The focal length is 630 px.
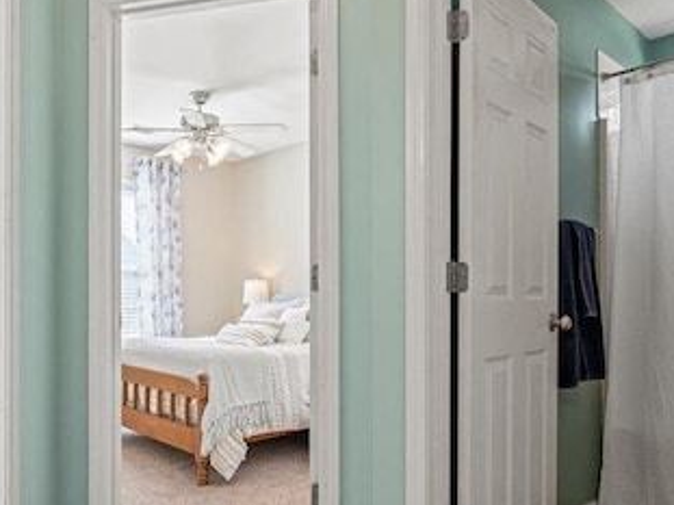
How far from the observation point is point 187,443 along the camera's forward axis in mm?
3389

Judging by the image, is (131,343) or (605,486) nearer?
(605,486)

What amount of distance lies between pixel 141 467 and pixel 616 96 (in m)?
3.16

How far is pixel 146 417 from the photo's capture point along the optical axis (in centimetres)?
374

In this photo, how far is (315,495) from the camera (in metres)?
2.09

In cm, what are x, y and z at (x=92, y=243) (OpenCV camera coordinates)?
(-88, -3, 214)

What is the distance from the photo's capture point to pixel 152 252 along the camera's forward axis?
21.2ft

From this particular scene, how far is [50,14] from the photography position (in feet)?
6.84

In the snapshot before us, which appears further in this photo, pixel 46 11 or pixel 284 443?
pixel 284 443

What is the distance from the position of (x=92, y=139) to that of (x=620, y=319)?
2456 millimetres

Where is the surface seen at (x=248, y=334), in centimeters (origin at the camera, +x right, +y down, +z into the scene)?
(-63, 56, 422)

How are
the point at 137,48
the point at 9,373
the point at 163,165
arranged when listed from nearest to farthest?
1. the point at 9,373
2. the point at 137,48
3. the point at 163,165

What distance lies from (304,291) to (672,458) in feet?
12.8

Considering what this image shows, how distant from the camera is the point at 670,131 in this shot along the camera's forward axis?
304cm

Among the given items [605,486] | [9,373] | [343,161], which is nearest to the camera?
[9,373]

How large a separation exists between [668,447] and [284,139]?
4367 mm

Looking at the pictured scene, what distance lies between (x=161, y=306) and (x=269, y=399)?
3128 millimetres

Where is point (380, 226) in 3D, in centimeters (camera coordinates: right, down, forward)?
(12, -8, 198)

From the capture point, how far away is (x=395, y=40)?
1956 mm

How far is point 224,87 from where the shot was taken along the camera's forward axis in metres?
4.61

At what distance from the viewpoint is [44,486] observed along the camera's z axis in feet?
6.50

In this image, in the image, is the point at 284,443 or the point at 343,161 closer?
the point at 343,161

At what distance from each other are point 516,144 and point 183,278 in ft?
16.7
